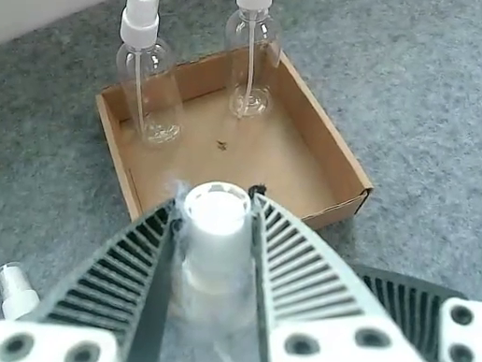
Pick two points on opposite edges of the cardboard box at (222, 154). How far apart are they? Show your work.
Actual size ~ 15.2 cm
Edges: (121, 185), (331, 121)
Size in the image = sqrt((331 - 121)**2 + (185 - 121)**2) = 220 px
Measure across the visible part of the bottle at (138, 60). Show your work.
Actual size ~ 4.0 cm
Edges: (117, 65), (172, 54)
Size in the image = sqrt((172 - 117)**2 + (65 - 54)**2) = 56 px
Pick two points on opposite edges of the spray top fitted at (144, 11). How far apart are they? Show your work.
Actual size ~ 1.9 cm
Edges: (124, 9), (157, 13)
Size in the image = sqrt((157 - 124)**2 + (13 - 9)**2) = 33 px
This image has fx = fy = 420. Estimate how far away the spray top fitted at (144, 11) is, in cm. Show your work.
Depth = focal length * actual size / size in the image = 420 * 1.9 / 33 = 24.2 cm
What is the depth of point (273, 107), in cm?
35.9
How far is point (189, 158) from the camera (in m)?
0.337
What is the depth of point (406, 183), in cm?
31.6
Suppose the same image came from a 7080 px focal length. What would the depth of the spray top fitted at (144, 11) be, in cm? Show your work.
Depth = focal length * actual size / size in the image = 7080 * 1.9 / 33 = 407.6 cm
